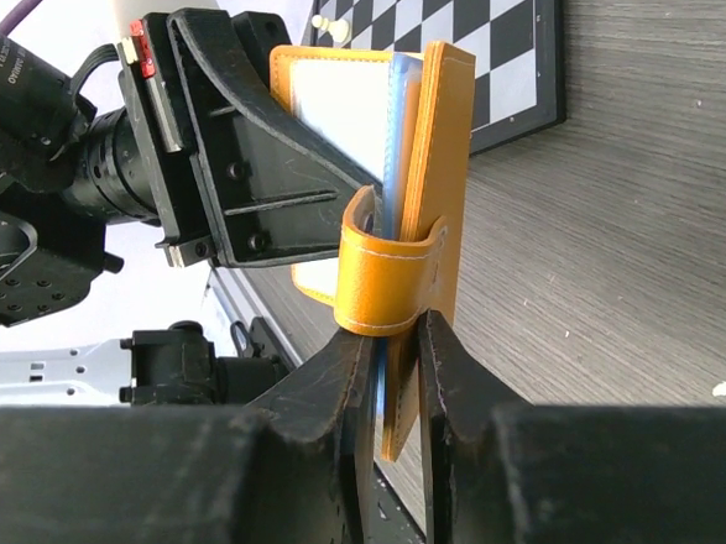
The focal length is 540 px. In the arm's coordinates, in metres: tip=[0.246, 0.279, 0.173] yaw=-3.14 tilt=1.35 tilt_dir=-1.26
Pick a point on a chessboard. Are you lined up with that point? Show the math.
Chessboard: pixel (474, 3)
Where the gripper would land, going straight down: (680, 360)
Error right in the image ≈ -0.086 m
Error up in the image ≈ 0.243 m
Image right, in the arm's axes = (cos(yaw), sin(yaw)) = (cos(-3.14), sin(-3.14)) = (-1.000, -0.002)
Image up, in the arm's axes = (-sin(yaw), cos(yaw)) = (0.002, -1.000)
Move = error right * image right + error up * image up = -0.086 * (-1.000, -0.002) + 0.243 * (0.002, -1.000) = (0.086, -0.243) m
Goal = tip + move = (0.246, 0.279) + (0.086, -0.243) = (0.332, 0.036) m
Distance to move = sqrt(0.086^2 + (-0.243)^2) = 0.258 m
Lined up (within 0.02 m)? 0.258 >= 0.02, so no
